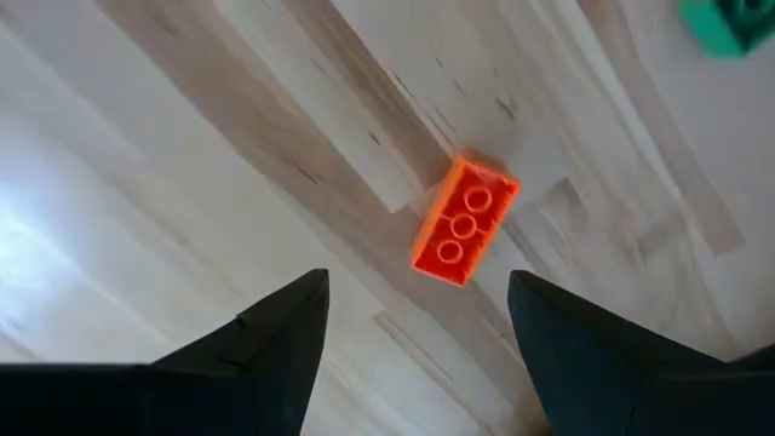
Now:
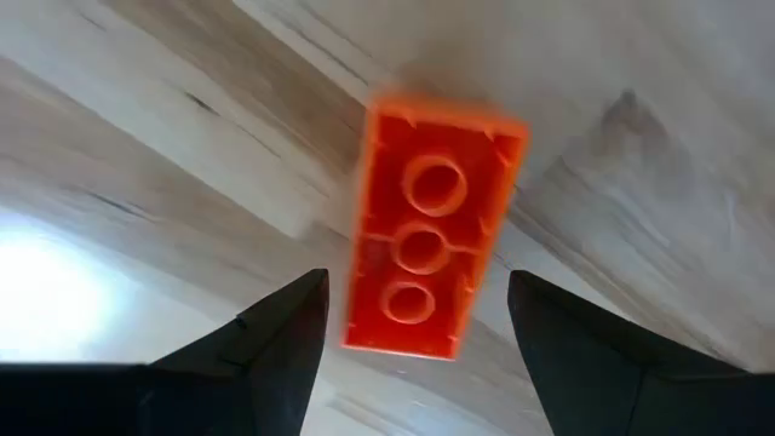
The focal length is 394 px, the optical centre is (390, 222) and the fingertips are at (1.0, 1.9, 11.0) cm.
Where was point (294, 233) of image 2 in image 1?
[393, 210]
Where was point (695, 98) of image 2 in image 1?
[595, 188]
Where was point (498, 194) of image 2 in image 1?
[502, 209]
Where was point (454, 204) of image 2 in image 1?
[483, 209]
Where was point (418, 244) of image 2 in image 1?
[462, 223]
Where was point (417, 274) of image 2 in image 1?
[458, 238]
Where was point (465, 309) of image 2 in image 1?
[475, 259]
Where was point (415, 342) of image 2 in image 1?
[447, 273]
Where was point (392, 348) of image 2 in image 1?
[435, 273]
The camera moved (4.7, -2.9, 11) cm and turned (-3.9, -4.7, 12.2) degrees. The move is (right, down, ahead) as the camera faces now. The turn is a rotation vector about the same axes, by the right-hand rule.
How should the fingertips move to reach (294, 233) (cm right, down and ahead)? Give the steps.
Same point in image 1: (393, 210)
Lens distortion: small
Corrected for the turn = (393, 210) rotated by (3.9, 4.7, -12.2) degrees = (420, 179)
Disparity in x = 420 − 294 = 126 px
Pixels from centre = 420 − 390 = 30 px
Depth = (focal length × move right − pixels from centre × move ahead) ÷ disparity = (394 × 4.7 − 30 × 11) ÷ 126 = (1851.8 − 330) ÷ 126 = 1521.8 ÷ 126 = 12.1 cm
Right of the camera = (x − centre x) × depth ÷ focal length = (294 − 390) × 12.1 ÷ 394 = -2.9 cm
Down from the camera = (y − centre y) × depth ÷ focal length = (233 − 222) × 12.1 ÷ 394 = 0.3 cm
From the fingertips = (right, down, depth) − fingertips = (-2.9, 0.3, 12.1) − (1.0, 1.9, 11.0) = (-3.9, -1.6, 1.1) cm
Between the fingers? no
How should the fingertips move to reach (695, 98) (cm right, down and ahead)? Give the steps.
Same point in image 1: (595, 188)
Lens distortion: small
Corrected for the turn = (595, 188) rotated by (3.9, 4.7, -12.2) degrees = (625, 110)
Disparity in x = 625 − 695 = -70 px
Pixels from centre = 625 − 390 = 235 px
Depth = (focal length × move right − pixels from centre × move ahead) ÷ disparity = (394 × 4.7 − 235 × 11) ÷ (-70) = (1851.8 − 2585) ÷ (-70) = -733.2 ÷ (-70) = 10.5 cm
Right of the camera ≈ 8.3 cm
Down from the camera ≈ -3.3 cm
From the fingertips = (right, down, depth) − fingertips = (8.3, -3.3, 10.5) − (1.0, 1.9, 11.0) = (7.3, -5.2, -0.5) cm
Between the fingers? no
